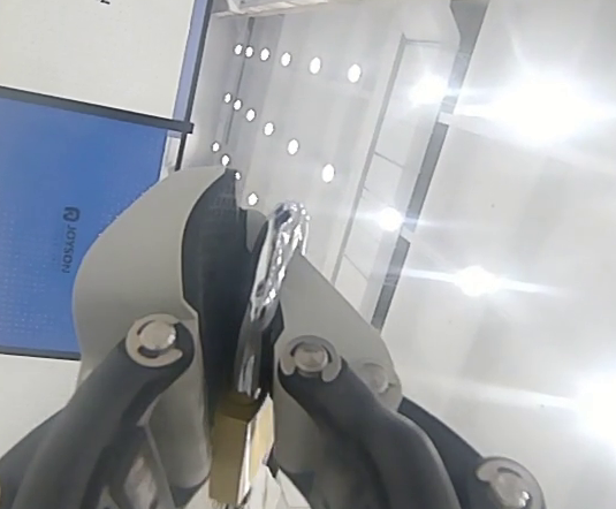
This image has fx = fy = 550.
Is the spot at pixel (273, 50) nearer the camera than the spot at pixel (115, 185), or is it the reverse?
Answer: The spot at pixel (115, 185), it seems.
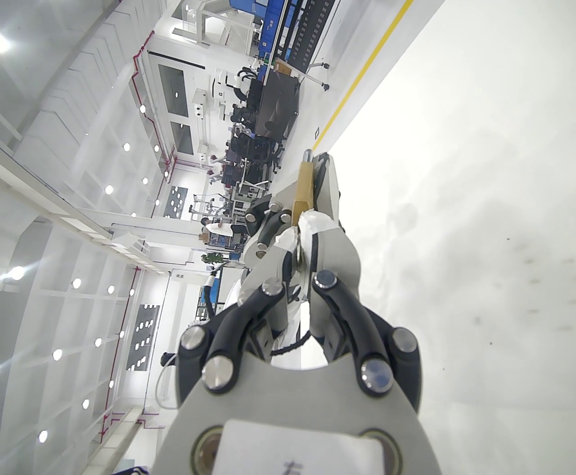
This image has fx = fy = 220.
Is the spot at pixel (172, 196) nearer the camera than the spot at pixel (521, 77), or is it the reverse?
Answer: The spot at pixel (521, 77), it seems.
